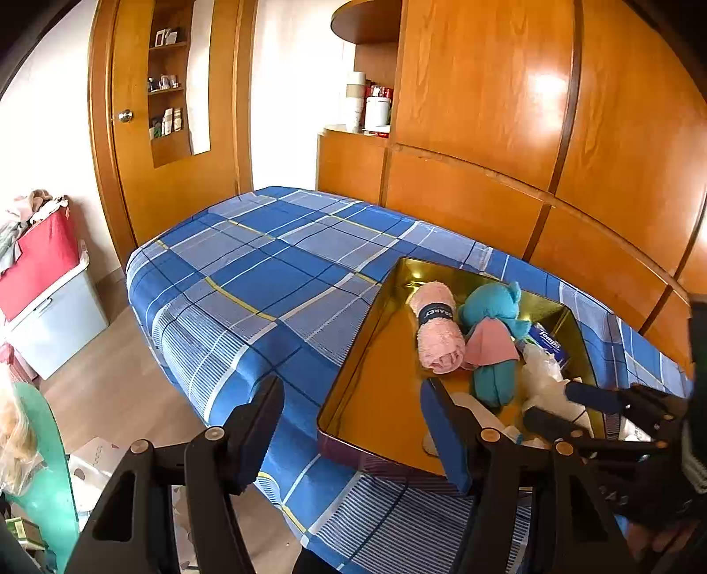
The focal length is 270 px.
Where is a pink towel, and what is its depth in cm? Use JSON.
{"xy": [440, 341], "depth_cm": 25.6}
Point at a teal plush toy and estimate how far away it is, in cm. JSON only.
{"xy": [494, 300], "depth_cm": 27.6}
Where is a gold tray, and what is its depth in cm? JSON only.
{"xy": [371, 427], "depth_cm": 22.7}
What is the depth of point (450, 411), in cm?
8.5
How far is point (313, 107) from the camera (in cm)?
109.7
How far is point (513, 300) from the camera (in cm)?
26.9
